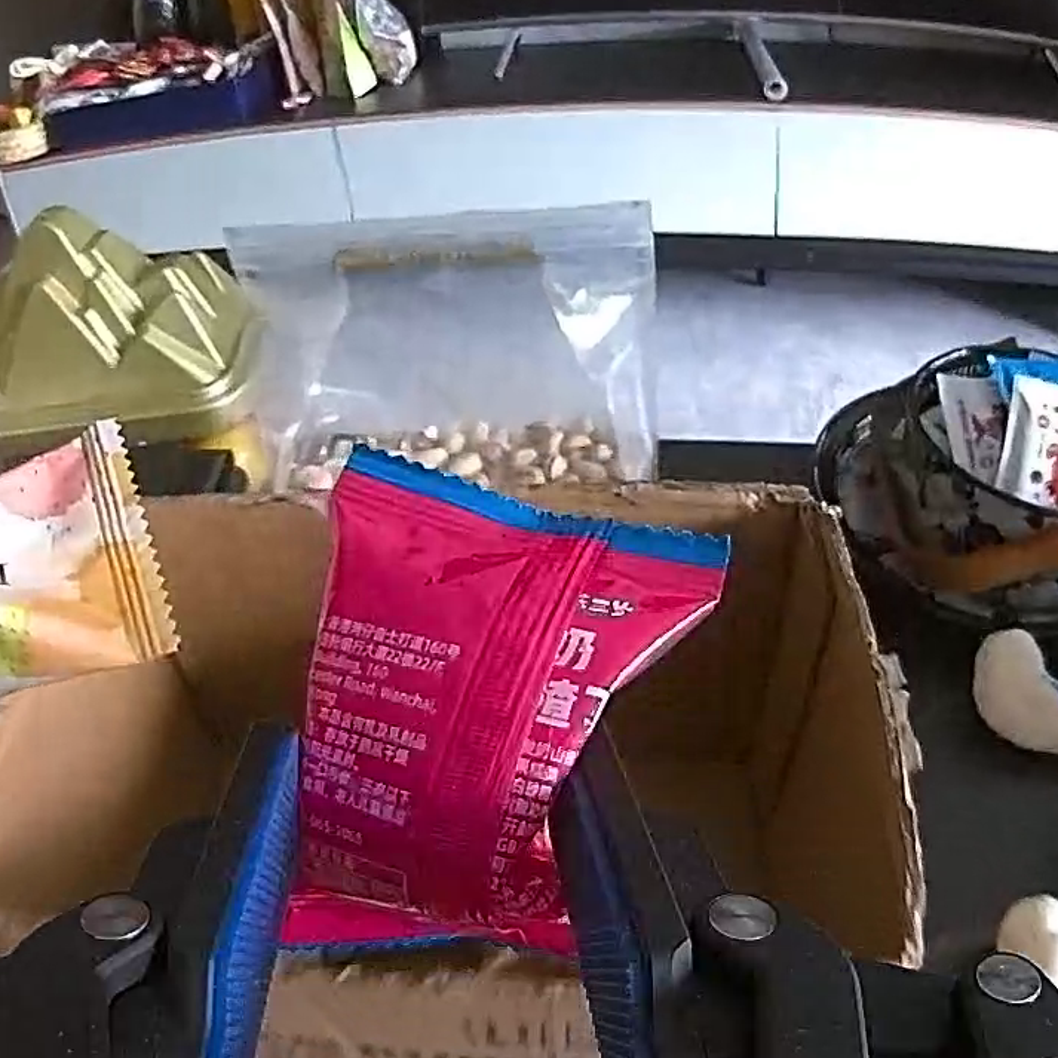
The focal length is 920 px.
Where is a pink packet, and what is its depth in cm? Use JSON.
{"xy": [483, 625], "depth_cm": 11.4}
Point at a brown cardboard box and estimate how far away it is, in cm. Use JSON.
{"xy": [770, 724], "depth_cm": 30.6}
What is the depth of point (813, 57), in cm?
125.4
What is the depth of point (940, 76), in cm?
116.0
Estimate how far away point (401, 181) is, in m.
1.307
